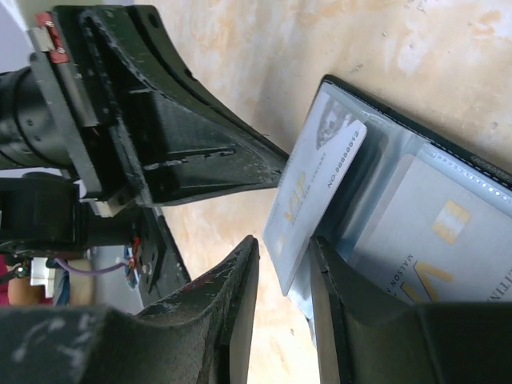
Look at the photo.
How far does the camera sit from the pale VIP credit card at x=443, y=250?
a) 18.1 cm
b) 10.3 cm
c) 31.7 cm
b
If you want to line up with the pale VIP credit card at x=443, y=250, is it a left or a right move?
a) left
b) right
b
